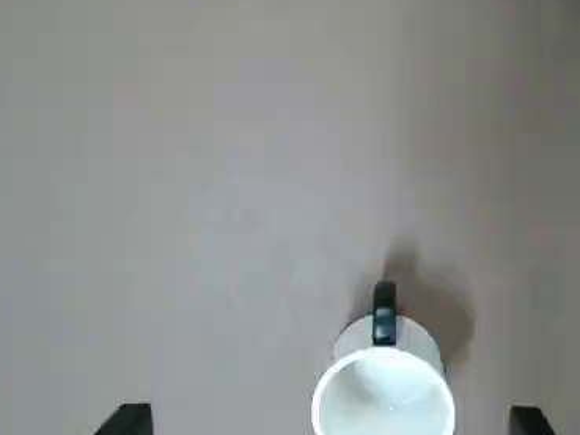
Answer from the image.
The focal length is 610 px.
Q: how far behind point (488, 157), depth-wise, is point (38, 296)?
1) 3.2 inches
2) 5.0 inches
3) 2.0 inches
A: 1
